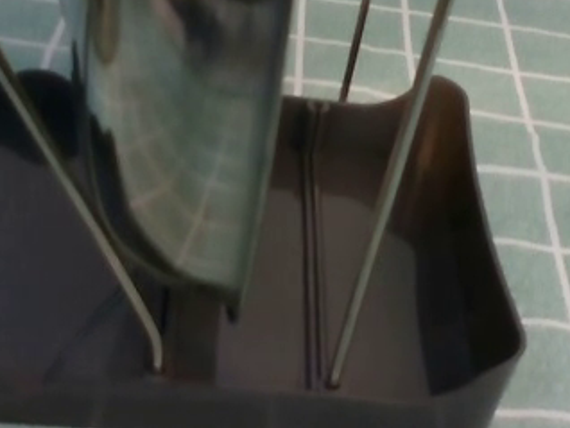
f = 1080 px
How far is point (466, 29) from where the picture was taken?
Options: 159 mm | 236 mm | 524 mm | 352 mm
524 mm
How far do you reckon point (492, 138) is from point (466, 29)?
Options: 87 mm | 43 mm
87 mm
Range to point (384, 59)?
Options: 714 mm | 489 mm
489 mm
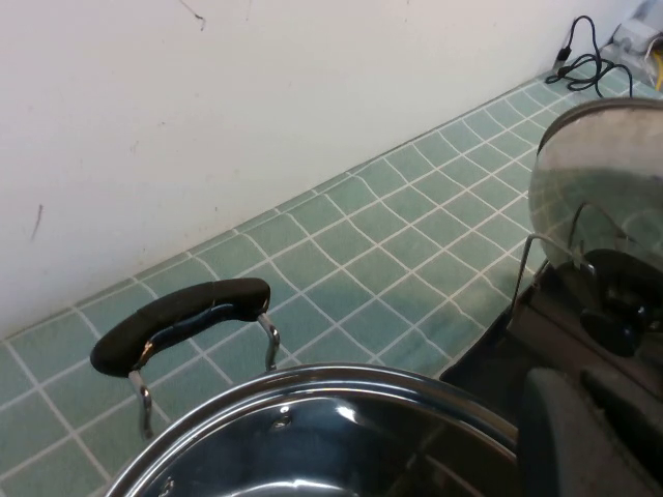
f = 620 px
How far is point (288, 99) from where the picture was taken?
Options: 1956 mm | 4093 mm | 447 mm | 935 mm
447 mm
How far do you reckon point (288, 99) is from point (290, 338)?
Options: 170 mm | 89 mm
170 mm
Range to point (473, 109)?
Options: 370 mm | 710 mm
710 mm
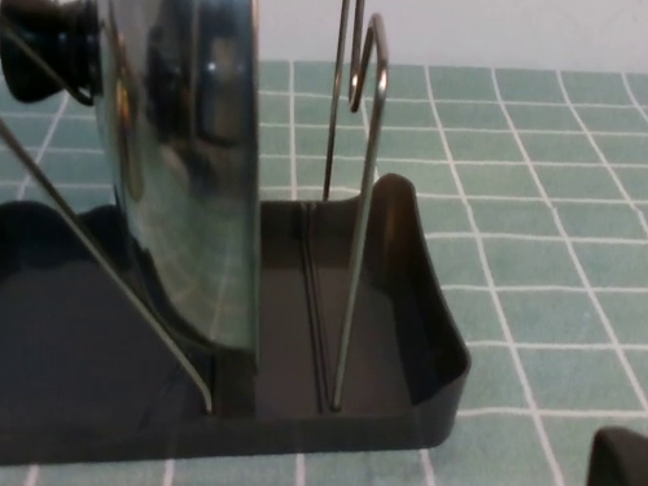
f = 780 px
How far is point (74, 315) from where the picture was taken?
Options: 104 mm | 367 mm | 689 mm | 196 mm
367 mm
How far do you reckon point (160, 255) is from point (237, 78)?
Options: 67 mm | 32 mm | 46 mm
67 mm
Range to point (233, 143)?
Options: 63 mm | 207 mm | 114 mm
207 mm
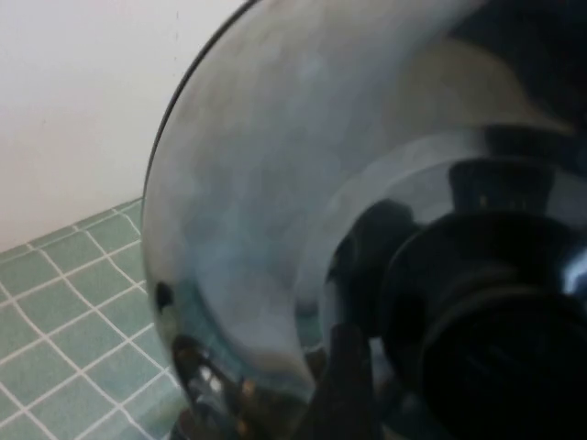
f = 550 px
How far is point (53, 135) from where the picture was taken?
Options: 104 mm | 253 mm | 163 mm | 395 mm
395 mm
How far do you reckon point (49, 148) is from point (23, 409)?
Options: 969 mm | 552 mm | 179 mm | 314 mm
179 mm
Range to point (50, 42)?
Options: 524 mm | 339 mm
339 mm
